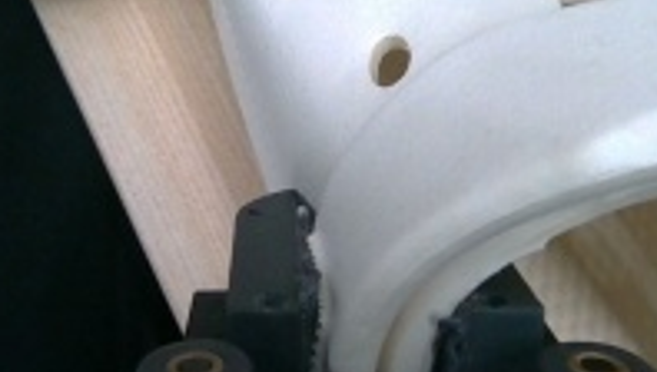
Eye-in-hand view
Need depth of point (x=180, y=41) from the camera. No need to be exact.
Close to 7 inches.
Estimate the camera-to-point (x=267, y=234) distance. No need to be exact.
I'd estimate 4 inches.
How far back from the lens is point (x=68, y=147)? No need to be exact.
The depth is 8 inches.
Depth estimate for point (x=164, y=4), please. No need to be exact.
About 8 inches from the camera.
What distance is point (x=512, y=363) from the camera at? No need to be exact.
Point (x=512, y=363) sits about 3 inches away.
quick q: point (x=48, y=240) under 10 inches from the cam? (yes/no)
yes
